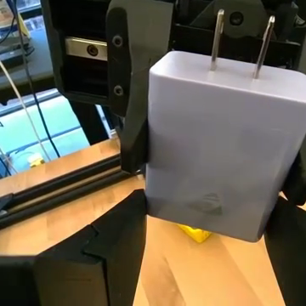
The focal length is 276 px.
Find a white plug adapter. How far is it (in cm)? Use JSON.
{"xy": [231, 140], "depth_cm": 8.0}
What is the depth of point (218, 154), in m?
0.08
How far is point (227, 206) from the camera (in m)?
0.09
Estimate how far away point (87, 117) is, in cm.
91.3
